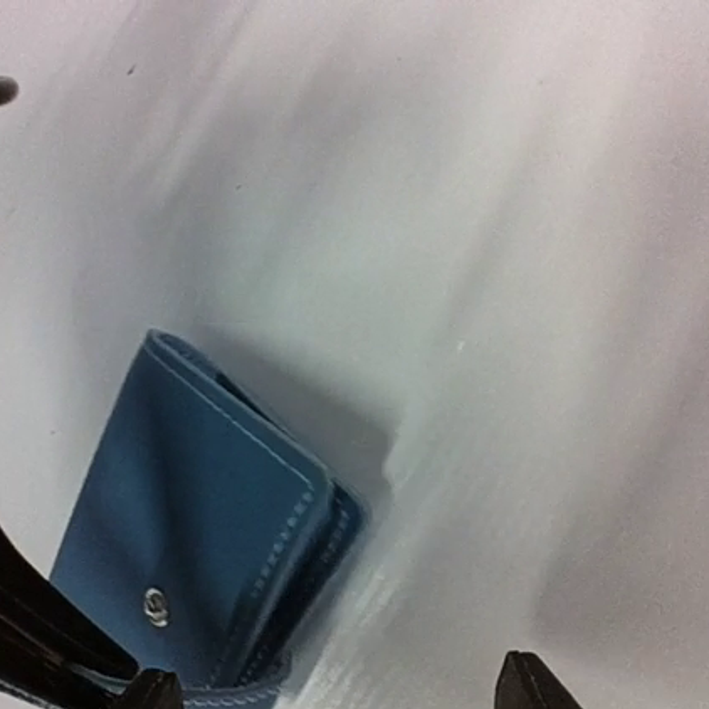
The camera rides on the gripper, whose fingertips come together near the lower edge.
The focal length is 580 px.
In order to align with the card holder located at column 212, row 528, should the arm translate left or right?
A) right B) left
B) left
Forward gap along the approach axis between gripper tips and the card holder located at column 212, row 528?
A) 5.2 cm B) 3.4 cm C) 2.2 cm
B) 3.4 cm
